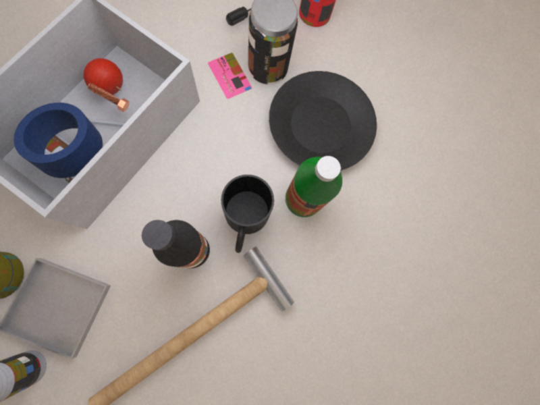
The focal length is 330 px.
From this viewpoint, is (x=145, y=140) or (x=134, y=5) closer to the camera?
(x=145, y=140)

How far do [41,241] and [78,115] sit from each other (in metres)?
0.224

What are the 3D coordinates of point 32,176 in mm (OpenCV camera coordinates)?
(-404, -44, 558)

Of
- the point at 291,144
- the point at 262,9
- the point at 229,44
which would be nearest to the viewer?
the point at 262,9

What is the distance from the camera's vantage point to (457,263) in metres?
0.587

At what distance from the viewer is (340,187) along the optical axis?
465mm

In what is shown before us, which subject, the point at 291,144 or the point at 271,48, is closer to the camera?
the point at 271,48

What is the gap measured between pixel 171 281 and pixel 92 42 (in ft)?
1.428

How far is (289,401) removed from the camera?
1.699ft

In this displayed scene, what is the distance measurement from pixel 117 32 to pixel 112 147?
238mm

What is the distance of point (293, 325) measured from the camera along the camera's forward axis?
543 mm

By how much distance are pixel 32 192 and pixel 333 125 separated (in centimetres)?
50.8

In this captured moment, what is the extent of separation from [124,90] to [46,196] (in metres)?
0.230

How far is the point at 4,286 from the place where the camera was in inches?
19.11

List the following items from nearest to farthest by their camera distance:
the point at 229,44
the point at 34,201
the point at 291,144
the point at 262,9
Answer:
the point at 34,201 < the point at 262,9 < the point at 291,144 < the point at 229,44

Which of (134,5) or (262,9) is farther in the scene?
(134,5)

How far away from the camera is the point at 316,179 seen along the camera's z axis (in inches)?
17.08

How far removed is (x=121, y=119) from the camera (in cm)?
59.2

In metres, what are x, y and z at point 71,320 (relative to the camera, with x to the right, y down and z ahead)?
(-0.312, 0.186, 0.515)

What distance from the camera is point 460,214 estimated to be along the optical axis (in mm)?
607

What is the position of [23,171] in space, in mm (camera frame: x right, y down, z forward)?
(-419, -52, 559)

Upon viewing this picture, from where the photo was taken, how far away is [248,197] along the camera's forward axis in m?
0.578

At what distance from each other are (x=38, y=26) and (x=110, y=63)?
0.205 meters
